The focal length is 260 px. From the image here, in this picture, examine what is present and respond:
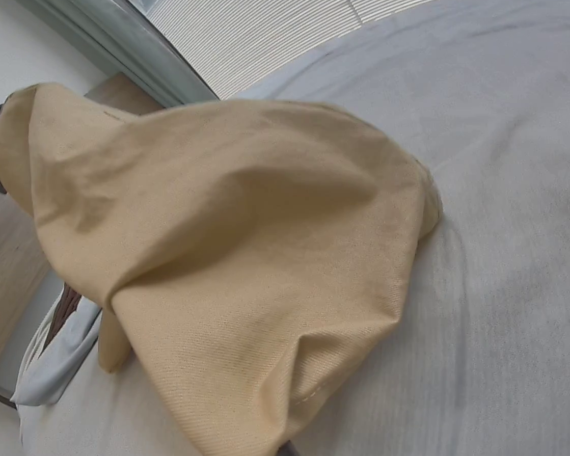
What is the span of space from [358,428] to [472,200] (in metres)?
0.140

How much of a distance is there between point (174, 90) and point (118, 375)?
1353 mm

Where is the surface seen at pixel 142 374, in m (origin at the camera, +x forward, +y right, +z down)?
(0.203, -0.136, 0.136)

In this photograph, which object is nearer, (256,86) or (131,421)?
(131,421)

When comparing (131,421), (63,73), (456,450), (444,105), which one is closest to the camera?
(456,450)

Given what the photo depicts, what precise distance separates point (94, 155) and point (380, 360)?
6.95 inches

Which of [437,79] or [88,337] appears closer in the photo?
[437,79]

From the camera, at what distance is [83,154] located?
117 millimetres

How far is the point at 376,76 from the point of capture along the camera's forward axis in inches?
14.60

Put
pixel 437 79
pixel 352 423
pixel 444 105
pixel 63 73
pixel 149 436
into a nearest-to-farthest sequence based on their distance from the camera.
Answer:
pixel 352 423
pixel 149 436
pixel 444 105
pixel 437 79
pixel 63 73

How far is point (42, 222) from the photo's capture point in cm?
12.0

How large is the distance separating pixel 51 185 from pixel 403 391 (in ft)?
0.696

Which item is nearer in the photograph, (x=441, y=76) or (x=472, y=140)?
(x=472, y=140)

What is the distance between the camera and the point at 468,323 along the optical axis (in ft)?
0.334

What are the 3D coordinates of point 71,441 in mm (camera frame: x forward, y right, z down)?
(182, -254, 243)

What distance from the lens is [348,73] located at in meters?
0.450

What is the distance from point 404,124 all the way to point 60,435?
21.40 inches

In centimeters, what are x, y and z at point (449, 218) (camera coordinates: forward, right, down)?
(14.5, 9.6, -0.9)

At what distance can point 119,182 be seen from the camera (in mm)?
115

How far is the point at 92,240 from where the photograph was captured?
106 mm

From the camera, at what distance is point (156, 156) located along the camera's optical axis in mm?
118

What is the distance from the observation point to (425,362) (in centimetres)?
10.1

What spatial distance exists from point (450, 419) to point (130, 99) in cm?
155.3
